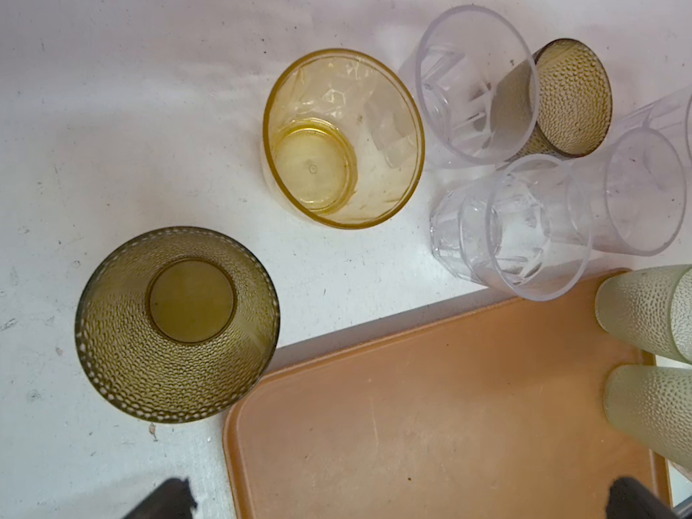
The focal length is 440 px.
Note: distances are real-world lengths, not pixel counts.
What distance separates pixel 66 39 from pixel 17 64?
27 millimetres

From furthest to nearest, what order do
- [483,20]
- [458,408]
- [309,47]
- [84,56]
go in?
1. [458,408]
2. [309,47]
3. [84,56]
4. [483,20]

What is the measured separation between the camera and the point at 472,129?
309mm

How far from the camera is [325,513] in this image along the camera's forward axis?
1.009 ft

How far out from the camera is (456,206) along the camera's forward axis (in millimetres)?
297

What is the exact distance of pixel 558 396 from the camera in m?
0.367

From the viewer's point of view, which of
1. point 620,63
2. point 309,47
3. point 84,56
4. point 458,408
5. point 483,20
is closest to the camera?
point 483,20

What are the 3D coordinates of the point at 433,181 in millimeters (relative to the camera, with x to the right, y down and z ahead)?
(69, -56, 332)

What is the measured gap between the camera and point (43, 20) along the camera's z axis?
0.263m

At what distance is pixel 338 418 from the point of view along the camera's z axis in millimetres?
309

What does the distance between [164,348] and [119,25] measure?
176 mm

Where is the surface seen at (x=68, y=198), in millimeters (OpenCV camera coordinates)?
(-152, -32, 267)

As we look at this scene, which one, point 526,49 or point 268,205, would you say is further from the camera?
point 268,205

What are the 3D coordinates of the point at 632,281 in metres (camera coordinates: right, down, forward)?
(0.241, 0.018, 0.344)

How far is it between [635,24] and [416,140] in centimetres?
33.0

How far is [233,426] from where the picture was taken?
11.39 inches

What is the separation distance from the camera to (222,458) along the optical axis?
0.292m

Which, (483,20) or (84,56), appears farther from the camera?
(84,56)

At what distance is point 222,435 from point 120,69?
210mm

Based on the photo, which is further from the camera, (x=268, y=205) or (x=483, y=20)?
(x=268, y=205)

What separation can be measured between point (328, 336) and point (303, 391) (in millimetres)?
38

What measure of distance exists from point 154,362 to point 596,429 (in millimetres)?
369

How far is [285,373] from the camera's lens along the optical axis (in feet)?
0.975
